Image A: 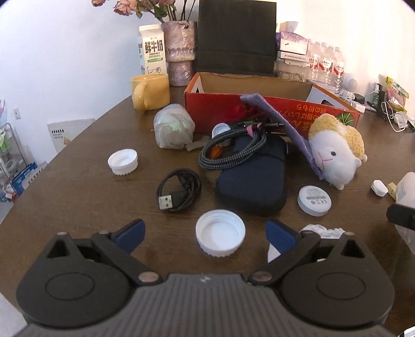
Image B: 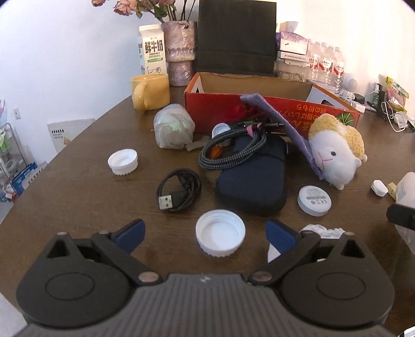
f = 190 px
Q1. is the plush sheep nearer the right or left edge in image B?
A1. right

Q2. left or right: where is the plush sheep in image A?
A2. right

